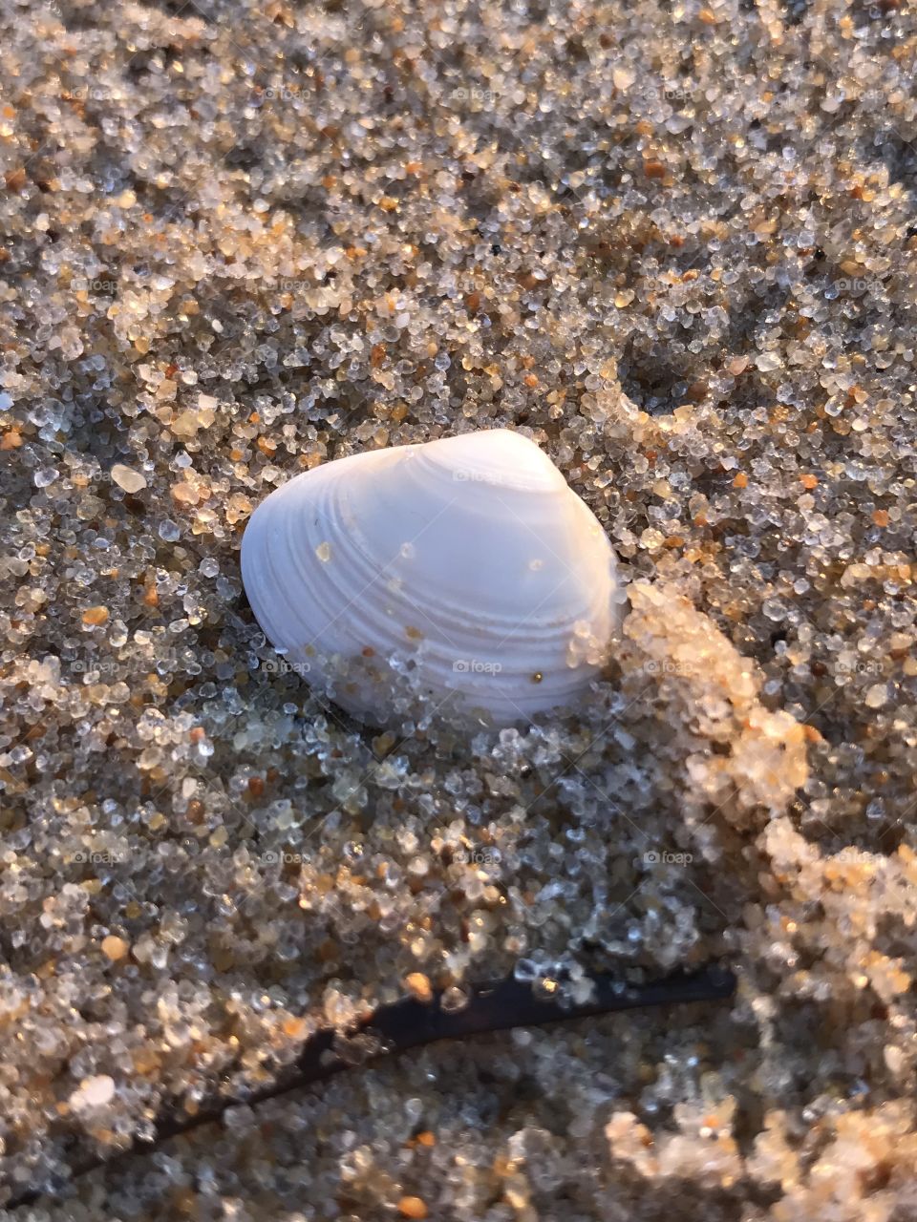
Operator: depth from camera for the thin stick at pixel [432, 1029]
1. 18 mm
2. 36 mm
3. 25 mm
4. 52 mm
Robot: 4.
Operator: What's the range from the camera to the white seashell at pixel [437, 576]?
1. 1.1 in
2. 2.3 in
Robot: 2.
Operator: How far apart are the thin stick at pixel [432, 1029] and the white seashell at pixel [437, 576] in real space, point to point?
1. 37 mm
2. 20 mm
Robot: 2.
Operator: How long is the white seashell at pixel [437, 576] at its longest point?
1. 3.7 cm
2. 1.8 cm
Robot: 2.
